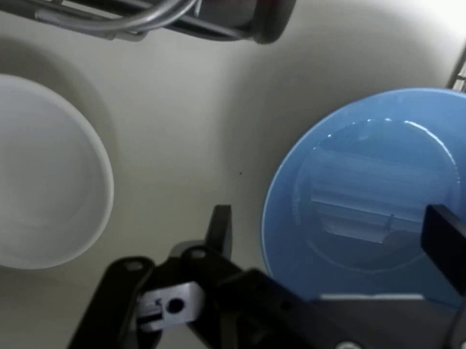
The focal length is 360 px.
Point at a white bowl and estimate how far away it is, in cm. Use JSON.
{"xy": [30, 169], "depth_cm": 25.8}
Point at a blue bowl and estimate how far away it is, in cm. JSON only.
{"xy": [371, 169], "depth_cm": 26.2}
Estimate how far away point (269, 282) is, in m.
0.09
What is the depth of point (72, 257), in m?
0.25
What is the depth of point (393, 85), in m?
0.25
